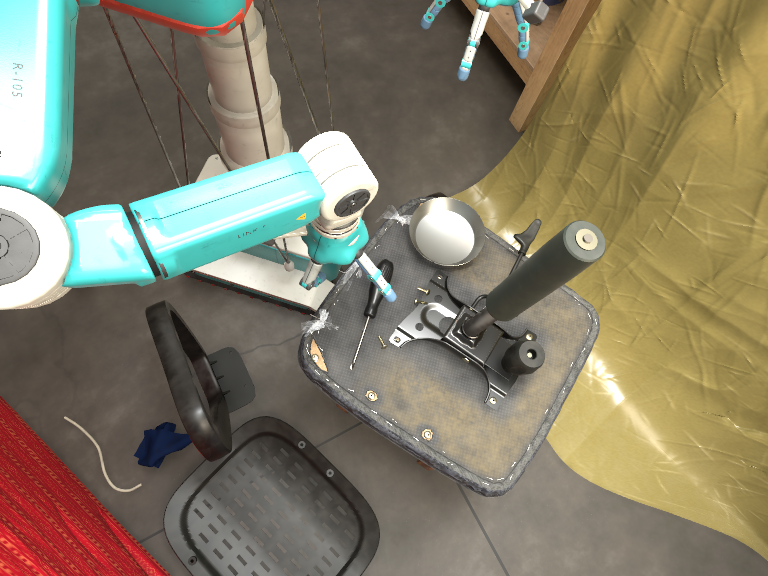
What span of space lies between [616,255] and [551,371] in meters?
0.728

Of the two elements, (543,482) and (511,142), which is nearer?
(543,482)

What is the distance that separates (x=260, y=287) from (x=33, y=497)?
713mm

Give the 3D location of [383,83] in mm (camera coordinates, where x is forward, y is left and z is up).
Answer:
(1960, 2, 803)

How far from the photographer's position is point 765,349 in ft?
3.947

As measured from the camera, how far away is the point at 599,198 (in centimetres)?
147.0

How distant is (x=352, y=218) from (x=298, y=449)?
1.022m

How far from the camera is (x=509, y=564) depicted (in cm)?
138.2

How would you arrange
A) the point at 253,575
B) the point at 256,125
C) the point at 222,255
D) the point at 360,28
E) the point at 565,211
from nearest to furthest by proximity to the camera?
the point at 222,255, the point at 256,125, the point at 253,575, the point at 565,211, the point at 360,28

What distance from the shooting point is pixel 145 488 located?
1.360 m

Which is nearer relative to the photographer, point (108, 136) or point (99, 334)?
point (99, 334)

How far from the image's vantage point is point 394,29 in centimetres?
207.1

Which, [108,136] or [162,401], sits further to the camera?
[108,136]

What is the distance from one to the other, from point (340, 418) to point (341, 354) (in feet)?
2.167

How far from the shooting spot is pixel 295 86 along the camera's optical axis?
191.1cm

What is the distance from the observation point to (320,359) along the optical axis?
873 mm

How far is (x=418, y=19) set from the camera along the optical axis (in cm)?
210.5

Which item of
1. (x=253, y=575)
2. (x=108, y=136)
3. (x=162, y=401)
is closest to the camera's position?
(x=253, y=575)

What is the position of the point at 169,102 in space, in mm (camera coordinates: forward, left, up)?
(1827, 785, 679)

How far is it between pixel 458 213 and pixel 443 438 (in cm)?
43.6

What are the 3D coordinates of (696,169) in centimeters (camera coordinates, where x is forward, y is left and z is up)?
(115.5, -72.3, 27.4)

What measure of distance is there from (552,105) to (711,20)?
1.565ft

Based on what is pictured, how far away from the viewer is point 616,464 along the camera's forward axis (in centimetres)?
150.8
